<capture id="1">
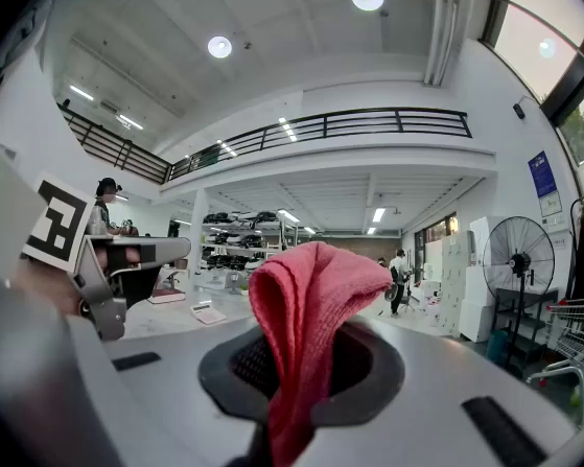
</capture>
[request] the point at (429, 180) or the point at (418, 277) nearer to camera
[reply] The point at (429, 180)
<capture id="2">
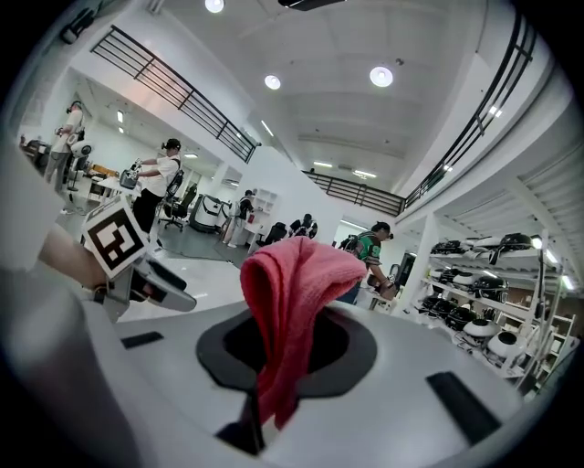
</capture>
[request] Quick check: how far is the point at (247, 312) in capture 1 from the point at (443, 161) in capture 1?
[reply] Approx. 2.73 m
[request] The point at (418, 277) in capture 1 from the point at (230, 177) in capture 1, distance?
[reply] Approx. 7.14 m
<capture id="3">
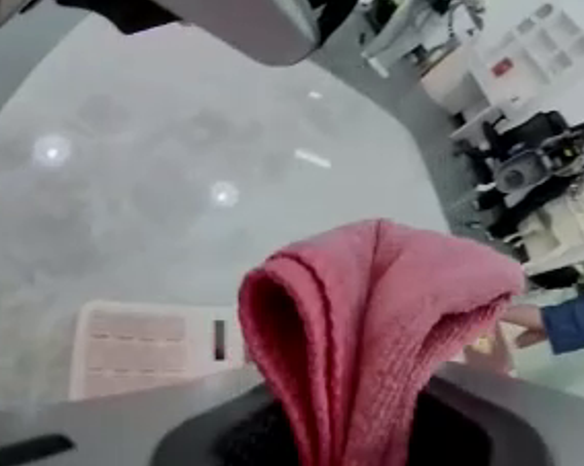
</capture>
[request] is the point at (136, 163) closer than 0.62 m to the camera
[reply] Yep
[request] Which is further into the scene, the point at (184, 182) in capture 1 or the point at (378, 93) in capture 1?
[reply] The point at (184, 182) in capture 1
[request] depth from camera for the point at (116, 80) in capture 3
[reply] Approx. 0.29 m
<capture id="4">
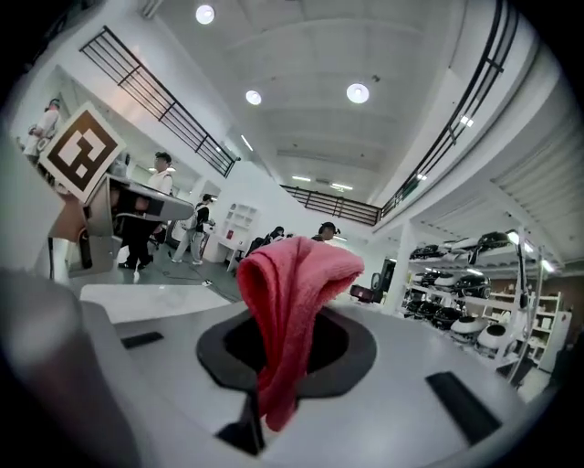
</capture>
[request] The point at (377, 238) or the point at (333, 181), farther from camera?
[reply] The point at (333, 181)
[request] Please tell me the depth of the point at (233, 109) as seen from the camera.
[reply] Approx. 3.81 m
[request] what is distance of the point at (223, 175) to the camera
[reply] Approx. 4.45 m
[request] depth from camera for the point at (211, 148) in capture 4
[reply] Approx. 3.82 m
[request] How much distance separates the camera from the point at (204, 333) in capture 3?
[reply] Approx. 0.23 m
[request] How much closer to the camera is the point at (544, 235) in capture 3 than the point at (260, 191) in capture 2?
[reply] 1.82 m
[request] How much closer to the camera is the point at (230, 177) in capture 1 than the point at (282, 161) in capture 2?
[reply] 1.17 m
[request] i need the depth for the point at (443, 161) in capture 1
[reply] Approx. 1.44 m
